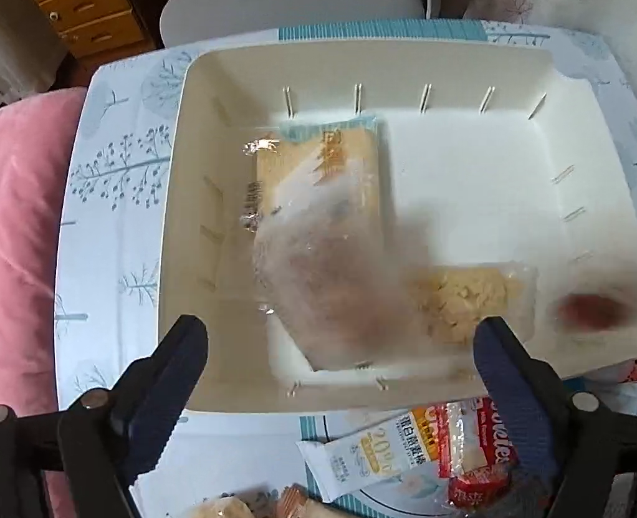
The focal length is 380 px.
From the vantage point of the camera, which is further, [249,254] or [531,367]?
[249,254]

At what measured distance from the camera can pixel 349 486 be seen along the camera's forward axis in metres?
0.229

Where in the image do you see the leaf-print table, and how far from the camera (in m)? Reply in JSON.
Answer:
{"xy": [114, 183], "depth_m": 0.310}

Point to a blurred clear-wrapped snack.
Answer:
(326, 283)

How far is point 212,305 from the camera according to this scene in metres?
0.255

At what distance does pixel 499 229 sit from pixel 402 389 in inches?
5.88

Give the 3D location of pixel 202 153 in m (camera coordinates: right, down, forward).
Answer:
(-0.082, -0.072, 0.252)

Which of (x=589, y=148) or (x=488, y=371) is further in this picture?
(x=589, y=148)

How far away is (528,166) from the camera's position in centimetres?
29.3

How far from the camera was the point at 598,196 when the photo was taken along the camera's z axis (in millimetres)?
231

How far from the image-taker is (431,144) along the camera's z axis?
0.299 m

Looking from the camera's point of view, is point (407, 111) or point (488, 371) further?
point (407, 111)

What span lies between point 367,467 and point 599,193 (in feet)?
0.852

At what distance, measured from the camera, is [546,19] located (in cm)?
34.7

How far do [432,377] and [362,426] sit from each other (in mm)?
61

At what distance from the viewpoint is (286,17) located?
0.571m

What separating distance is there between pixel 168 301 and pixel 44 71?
1351 millimetres

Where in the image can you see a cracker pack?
(320,177)

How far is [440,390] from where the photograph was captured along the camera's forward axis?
0.695ft

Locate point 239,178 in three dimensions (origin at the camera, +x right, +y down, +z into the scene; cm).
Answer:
(-6.3, -6.2, 29.3)
